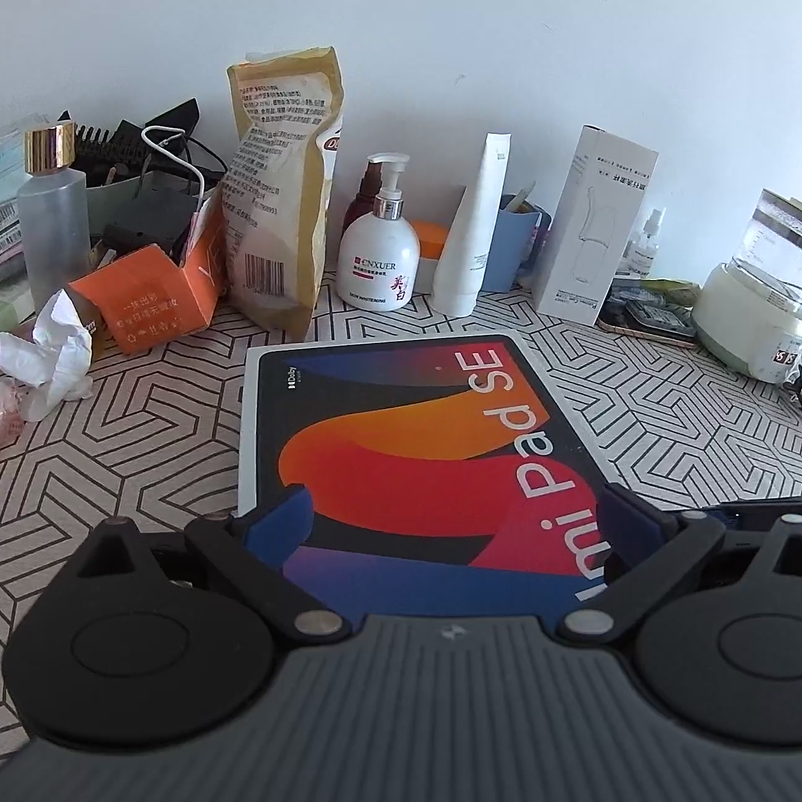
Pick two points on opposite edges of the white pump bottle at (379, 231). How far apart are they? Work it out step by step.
Actual span ≈ 6.5 cm
Edges: (347, 226), (417, 238)
Apparent span = √((417 − 347)² + (238 − 226)²) = 71 px
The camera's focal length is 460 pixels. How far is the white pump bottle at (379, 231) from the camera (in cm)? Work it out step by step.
Depth = focal length × actual span / apparent span = 460 × 6.5 / 71 = 42.1 cm
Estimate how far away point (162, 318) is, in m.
0.287
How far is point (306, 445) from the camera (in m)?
0.194
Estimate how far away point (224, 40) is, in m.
0.331
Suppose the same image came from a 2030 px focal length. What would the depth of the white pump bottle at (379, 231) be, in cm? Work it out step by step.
Depth = focal length × actual span / apparent span = 2030 × 6.5 / 71 = 185.8 cm
